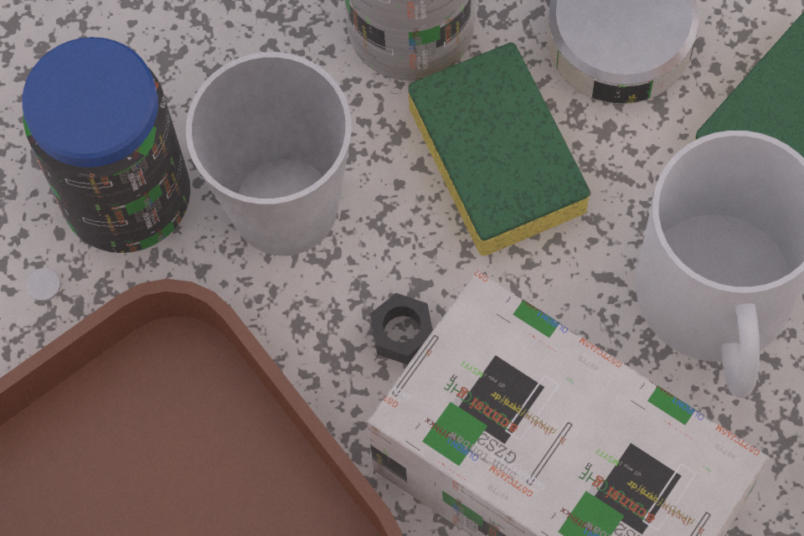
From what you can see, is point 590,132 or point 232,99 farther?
point 590,132

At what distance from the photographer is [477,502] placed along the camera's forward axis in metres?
1.076

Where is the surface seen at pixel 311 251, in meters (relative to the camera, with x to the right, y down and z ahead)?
(-0.051, -0.009, 1.214)

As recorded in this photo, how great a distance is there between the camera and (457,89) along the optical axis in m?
1.212

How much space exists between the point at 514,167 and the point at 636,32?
10.7 cm

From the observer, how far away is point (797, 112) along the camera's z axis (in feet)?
3.938

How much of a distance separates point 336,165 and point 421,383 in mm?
122

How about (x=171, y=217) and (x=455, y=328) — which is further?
(x=171, y=217)

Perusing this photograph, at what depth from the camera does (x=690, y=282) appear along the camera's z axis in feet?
3.573

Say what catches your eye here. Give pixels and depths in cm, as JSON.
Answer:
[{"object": "cup", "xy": [272, 148], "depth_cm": 121.7}, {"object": "jar", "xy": [106, 144], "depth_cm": 109.1}]

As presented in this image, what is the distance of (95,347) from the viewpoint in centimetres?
118.1

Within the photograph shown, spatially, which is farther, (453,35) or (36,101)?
(453,35)

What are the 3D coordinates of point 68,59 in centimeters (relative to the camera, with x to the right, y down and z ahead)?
(-17.1, -10.7, 110.8)

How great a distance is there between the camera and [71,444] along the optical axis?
1.175 metres

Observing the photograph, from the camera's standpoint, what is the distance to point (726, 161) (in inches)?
44.84

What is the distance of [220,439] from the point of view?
1174mm

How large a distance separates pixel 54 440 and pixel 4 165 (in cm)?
16.8

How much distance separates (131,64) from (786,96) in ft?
1.203
